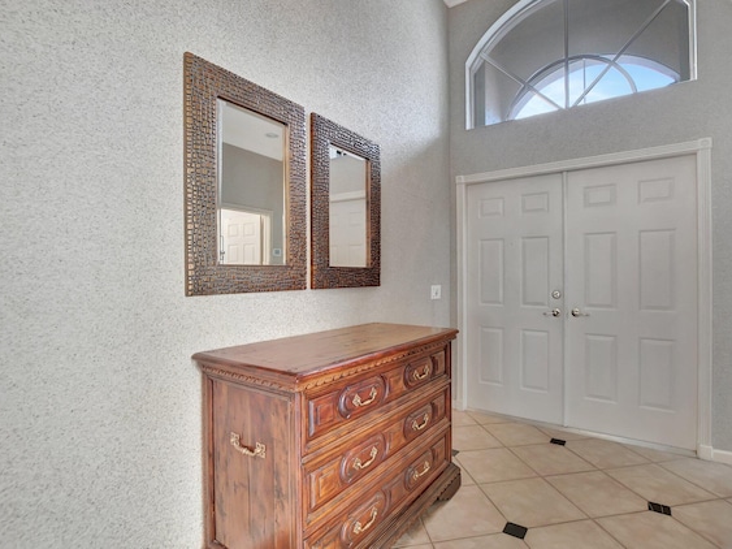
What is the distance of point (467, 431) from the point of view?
2901 millimetres

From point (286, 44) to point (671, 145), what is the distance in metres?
2.59

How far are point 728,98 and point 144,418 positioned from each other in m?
3.64

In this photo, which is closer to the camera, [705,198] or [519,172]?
[705,198]

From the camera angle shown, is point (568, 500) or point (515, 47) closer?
point (568, 500)

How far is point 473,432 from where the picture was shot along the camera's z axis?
2876 mm

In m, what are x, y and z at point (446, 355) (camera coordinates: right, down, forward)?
(0.45, 0.45, 2.02)

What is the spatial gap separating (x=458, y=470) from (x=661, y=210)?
2.28m

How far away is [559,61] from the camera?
299cm

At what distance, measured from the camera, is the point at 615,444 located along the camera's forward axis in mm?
2638

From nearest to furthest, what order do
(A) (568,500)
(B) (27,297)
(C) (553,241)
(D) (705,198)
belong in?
(B) (27,297) → (A) (568,500) → (D) (705,198) → (C) (553,241)

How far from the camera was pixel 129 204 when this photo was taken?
122cm

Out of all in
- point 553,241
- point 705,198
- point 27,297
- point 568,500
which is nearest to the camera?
point 27,297

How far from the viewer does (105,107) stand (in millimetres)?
1168

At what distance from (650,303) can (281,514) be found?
2.78 meters

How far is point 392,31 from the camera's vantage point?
2.57 metres

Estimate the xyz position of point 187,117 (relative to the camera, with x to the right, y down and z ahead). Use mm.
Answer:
(-646, -571, 1363)

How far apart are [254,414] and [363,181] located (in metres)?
1.52

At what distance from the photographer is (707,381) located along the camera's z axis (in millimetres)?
2355

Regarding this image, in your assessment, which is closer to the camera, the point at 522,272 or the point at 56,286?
the point at 56,286

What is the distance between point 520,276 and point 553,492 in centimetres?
161

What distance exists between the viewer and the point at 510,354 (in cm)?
312

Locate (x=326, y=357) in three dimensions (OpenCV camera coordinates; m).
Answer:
(-0.14, 0.30, 1.34)
